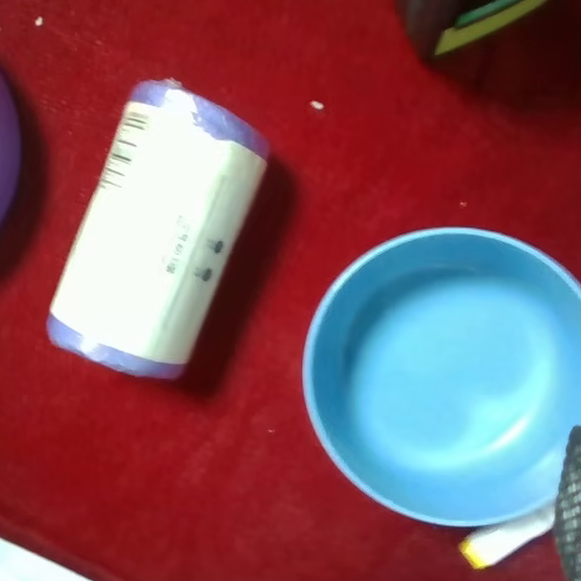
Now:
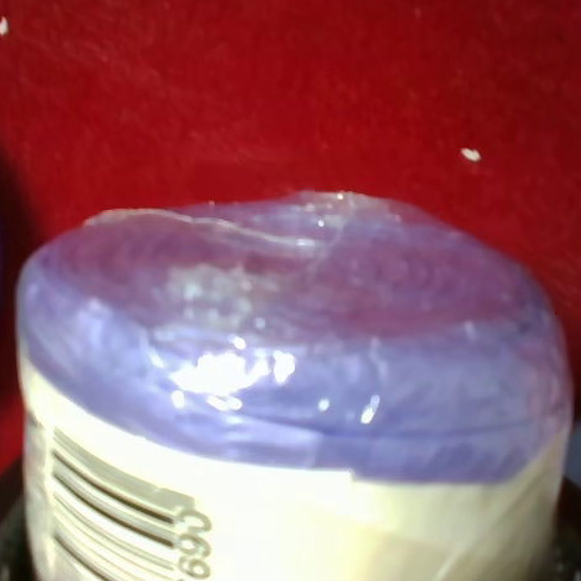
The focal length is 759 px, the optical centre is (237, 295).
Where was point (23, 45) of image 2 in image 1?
[50, 34]
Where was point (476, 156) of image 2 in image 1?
[320, 106]
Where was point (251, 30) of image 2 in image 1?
[187, 28]
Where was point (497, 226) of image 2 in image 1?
[335, 151]
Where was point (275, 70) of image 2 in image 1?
[200, 51]
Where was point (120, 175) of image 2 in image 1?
[101, 114]
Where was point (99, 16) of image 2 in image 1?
[97, 18]
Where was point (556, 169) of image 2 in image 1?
[369, 115]
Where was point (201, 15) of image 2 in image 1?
[158, 18]
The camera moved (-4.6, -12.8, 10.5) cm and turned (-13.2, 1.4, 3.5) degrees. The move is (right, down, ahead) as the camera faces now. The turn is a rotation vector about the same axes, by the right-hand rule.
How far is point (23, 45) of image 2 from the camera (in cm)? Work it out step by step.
Same point in image 1: (50, 34)
Lens distortion: small
Corrected for the turn = (50, 34) rotated by (13.2, -1.4, -3.5) degrees = (-16, -170)
Shift in y = -170 - 45 = -215 px
Pixels from centre = -170 - 295 = -465 px
Depth = (focal length * move down - pixels from centre * move ahead) / shift = (759 * (-12.8) - (-465) * 10.5) / (-215) = (-9715.2 - (-4882.5)) / (-215) = -4832.7 / (-215) = 22.5 cm
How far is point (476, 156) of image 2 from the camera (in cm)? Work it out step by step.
Same point in image 1: (320, 106)
Lens distortion: small
Corrected for the turn = (320, 106) rotated by (13.2, -1.4, -3.5) degrees = (290, -99)
Shift in y = -99 - 156 = -255 px
Pixels from centre = -99 - 295 = -394 px
Depth = (focal length * move down - pixels from centre * move ahead) / shift = (759 * (-12.8) - (-394) * 10.5) / (-255) = (-9715.2 - (-4137)) / (-255) = -5578.2 / (-255) = 21.9 cm
